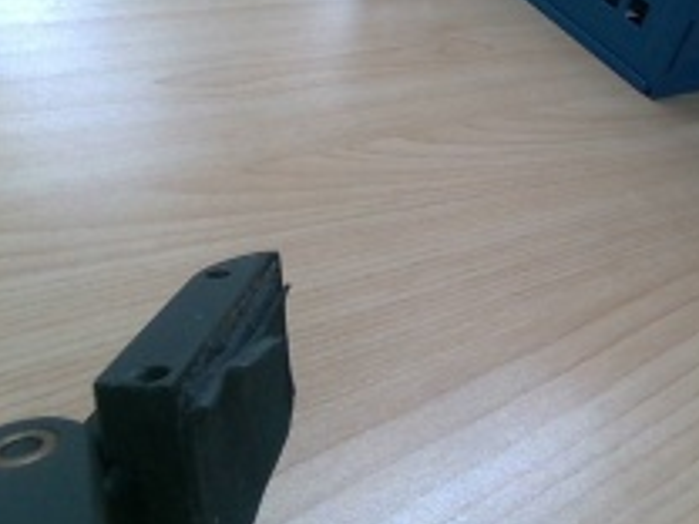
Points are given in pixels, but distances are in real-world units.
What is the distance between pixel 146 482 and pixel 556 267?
18.7cm

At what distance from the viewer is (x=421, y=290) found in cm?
22.1

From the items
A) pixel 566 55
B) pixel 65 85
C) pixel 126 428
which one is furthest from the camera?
pixel 566 55

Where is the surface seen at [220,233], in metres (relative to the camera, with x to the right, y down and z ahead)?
(-0.037, -0.008, 0.228)

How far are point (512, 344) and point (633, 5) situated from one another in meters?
0.21

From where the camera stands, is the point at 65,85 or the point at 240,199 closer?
the point at 240,199

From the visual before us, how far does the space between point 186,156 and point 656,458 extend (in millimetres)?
174

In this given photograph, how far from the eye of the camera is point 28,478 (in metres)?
0.07

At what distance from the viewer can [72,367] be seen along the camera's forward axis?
0.614 feet

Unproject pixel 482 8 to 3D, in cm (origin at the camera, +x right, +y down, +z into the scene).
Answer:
(6.8, -12.8, 37.2)

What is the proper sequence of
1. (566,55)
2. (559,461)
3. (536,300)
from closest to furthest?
(559,461)
(536,300)
(566,55)

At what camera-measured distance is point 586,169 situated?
283 mm

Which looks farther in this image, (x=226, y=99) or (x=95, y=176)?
(x=226, y=99)

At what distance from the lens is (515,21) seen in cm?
36.8

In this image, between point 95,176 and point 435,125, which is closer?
point 95,176

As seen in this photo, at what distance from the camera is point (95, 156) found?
245 mm

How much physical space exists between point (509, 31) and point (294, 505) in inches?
10.67

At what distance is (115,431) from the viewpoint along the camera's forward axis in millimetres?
75

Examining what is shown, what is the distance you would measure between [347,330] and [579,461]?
0.239ft

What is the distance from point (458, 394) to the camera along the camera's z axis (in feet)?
0.64

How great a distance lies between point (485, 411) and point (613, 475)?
1.49 inches

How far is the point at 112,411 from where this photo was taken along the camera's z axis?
0.245 ft

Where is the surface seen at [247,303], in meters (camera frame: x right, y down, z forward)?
(-0.012, 0.005, 0.094)
